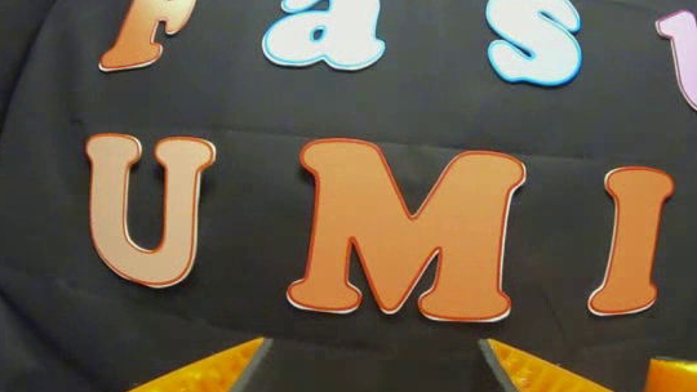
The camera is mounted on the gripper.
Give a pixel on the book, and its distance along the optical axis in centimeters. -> Not in frame
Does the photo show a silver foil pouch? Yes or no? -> No
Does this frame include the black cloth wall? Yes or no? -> Yes
